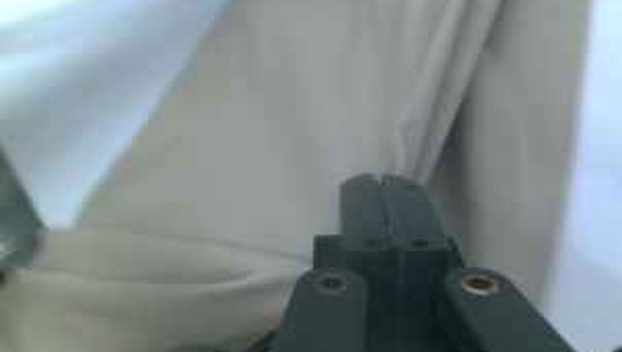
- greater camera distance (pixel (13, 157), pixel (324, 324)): pixel (13, 157)
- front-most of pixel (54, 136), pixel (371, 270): pixel (371, 270)
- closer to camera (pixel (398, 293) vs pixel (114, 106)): pixel (398, 293)
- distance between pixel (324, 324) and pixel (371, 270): 2 centimetres
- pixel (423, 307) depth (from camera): 8 centimetres
